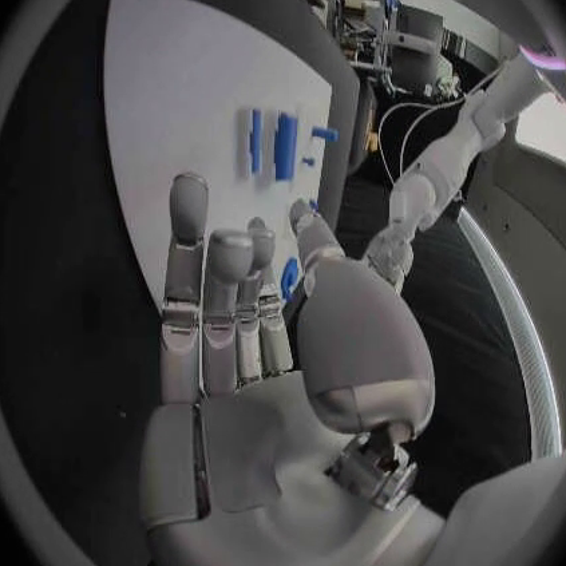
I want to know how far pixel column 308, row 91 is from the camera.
about 0.219 meters
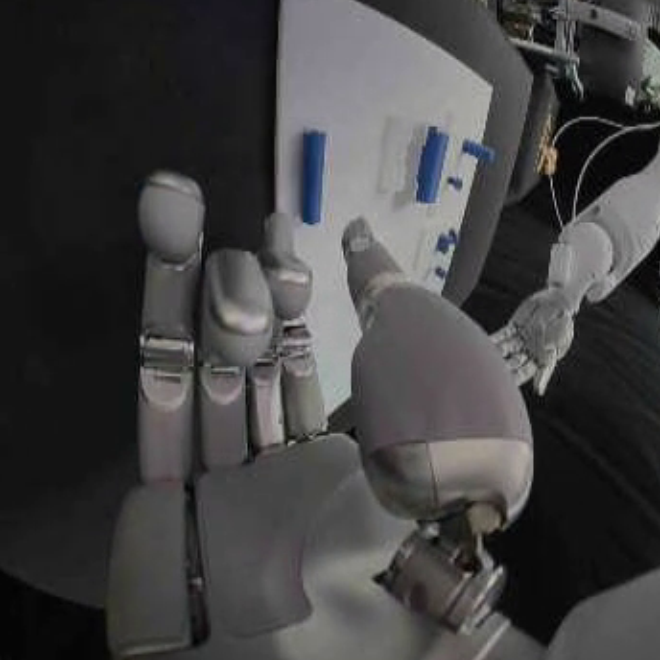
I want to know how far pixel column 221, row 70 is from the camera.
about 0.100 meters
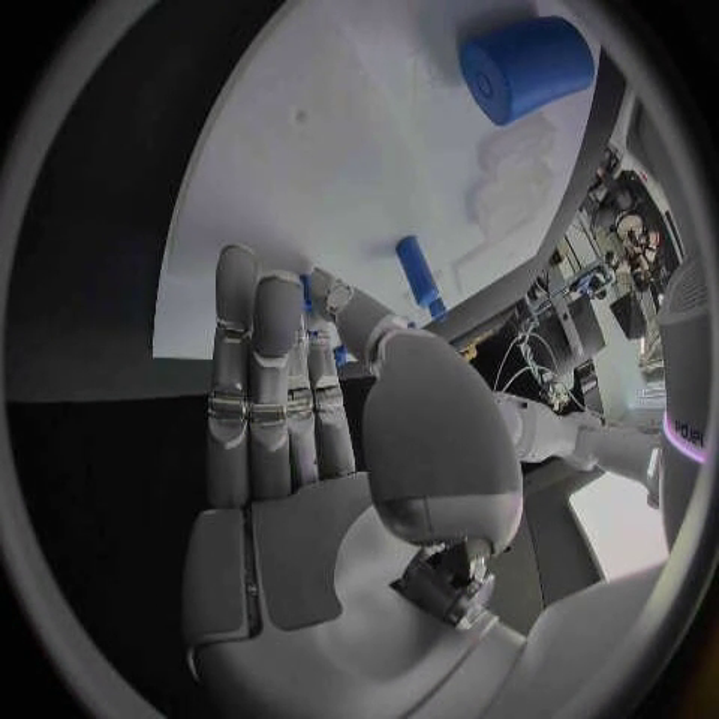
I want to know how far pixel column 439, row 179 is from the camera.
about 0.102 meters
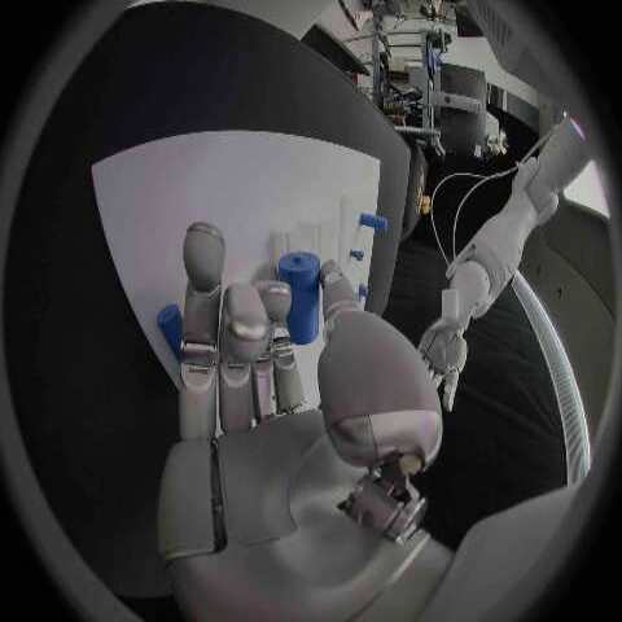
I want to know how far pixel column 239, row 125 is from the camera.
about 0.092 meters
